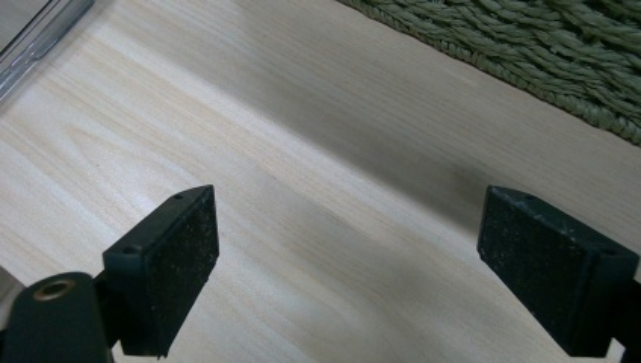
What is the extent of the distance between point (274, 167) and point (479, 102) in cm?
8.8

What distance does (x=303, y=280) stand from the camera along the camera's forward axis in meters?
0.129

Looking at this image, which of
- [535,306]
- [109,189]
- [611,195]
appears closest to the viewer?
[535,306]

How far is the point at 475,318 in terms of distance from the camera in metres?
0.121

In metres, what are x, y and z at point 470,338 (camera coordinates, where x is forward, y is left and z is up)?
(0.120, -0.056, -0.057)

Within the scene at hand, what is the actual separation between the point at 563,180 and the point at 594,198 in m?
0.013

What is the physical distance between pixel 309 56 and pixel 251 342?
12.1 cm

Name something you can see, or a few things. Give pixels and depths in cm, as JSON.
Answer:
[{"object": "woven basket", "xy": [546, 52], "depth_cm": 10.8}]

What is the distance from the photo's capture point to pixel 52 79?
0.509ft

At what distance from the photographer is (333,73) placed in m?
0.141

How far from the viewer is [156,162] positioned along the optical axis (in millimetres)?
143

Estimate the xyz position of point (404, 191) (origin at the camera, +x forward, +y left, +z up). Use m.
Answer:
(0.131, -0.034, -0.004)

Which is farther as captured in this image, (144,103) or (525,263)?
(144,103)

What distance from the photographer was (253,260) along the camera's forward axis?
13.2 cm

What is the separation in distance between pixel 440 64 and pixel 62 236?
7.04 inches

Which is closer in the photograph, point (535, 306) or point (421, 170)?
point (535, 306)

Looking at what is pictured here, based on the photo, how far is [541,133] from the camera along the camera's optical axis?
12.8 cm

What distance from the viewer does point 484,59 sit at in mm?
127
